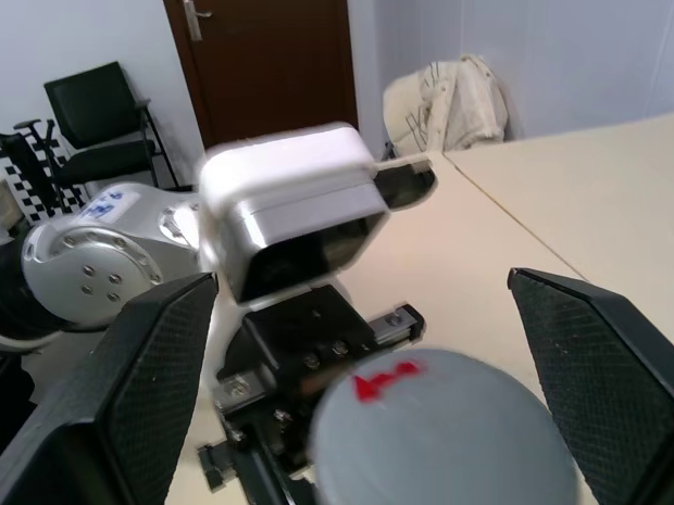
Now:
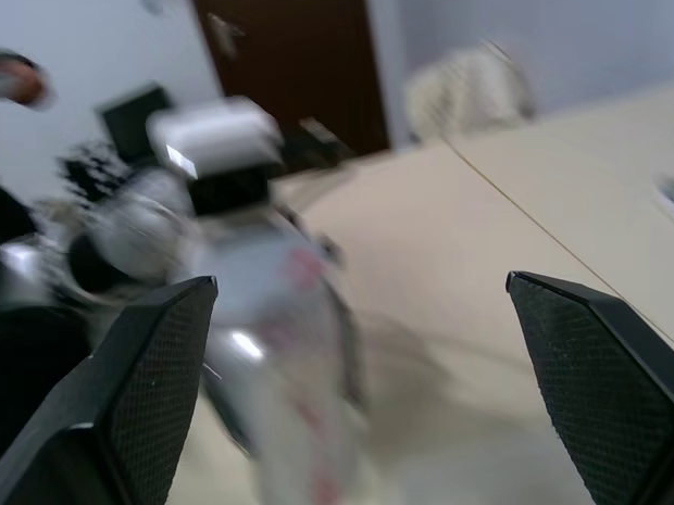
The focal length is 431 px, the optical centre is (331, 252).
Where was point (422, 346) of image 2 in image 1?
hidden
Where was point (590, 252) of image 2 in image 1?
hidden
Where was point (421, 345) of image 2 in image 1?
hidden
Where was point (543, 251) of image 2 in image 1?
hidden
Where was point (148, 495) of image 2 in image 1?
on the gripper
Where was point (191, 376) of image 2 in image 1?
on the gripper
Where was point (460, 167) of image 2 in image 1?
[460, 190]
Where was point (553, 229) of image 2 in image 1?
[575, 274]
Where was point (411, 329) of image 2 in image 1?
hidden
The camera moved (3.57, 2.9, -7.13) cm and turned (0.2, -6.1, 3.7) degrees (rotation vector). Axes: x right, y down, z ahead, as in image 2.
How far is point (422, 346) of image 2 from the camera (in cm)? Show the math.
Match in image 1: hidden, so can't triangulate
Depth by eye ~ 33.9 cm
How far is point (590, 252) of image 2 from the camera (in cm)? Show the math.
Match in image 1: hidden, so can't triangulate
Depth by eye ~ 38.9 cm
